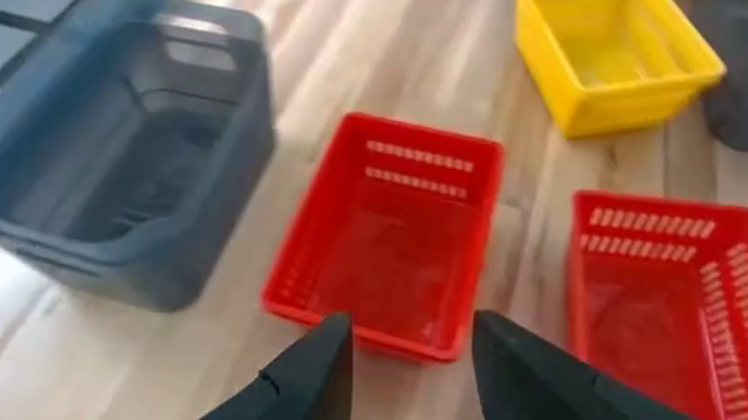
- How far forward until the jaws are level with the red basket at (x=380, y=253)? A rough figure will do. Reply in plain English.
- That'd be 23 cm.
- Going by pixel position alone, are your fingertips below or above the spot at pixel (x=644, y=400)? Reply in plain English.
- The fingertips appear above the spot at pixel (x=644, y=400) in the picture.
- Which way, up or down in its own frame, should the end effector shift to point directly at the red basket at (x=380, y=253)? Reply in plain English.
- The gripper should go down.
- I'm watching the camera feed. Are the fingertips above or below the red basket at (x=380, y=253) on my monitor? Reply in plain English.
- In the 2D image, the fingertips are below the red basket at (x=380, y=253).
